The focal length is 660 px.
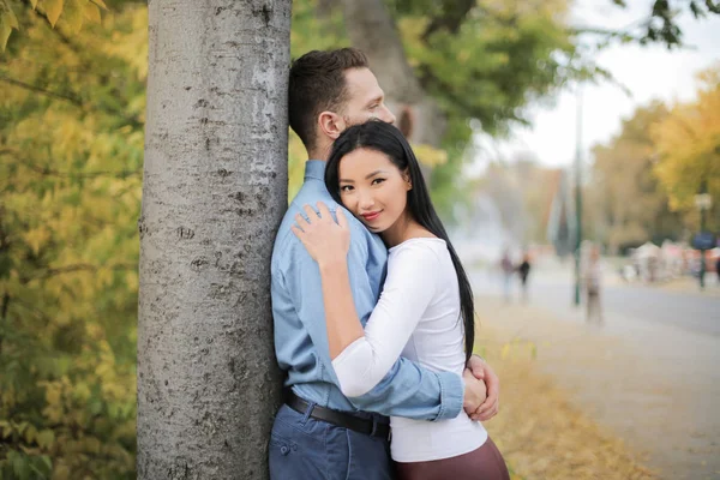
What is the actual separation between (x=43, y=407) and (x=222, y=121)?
8.72 ft

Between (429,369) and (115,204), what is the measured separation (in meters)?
2.72

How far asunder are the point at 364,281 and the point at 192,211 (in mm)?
594

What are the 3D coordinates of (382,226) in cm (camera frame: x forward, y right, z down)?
(208, 7, -4)

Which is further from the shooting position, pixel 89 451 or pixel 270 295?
pixel 89 451

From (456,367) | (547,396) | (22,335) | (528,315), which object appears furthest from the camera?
(528,315)

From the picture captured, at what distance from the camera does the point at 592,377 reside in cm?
885

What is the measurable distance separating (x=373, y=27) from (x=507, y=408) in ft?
16.1

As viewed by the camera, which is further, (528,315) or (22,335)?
(528,315)

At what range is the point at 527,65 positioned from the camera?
13.2 metres

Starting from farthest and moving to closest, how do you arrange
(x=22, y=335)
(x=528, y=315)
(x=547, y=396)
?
(x=528, y=315) > (x=547, y=396) > (x=22, y=335)

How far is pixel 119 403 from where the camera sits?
3.57 m

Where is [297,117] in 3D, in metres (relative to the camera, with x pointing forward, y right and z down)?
(2.33, -0.22, -0.43)

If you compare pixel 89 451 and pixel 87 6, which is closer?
pixel 87 6

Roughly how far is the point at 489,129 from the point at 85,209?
12.6 metres

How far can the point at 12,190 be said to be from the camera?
13.0 ft

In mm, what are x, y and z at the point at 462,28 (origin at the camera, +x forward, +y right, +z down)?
(12484, 1931, -3985)

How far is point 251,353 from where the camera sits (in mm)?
2102

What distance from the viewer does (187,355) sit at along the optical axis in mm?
2059

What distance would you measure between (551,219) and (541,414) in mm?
69729

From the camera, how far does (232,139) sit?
6.80 ft

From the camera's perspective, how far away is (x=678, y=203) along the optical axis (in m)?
14.3

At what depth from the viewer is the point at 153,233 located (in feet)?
6.95
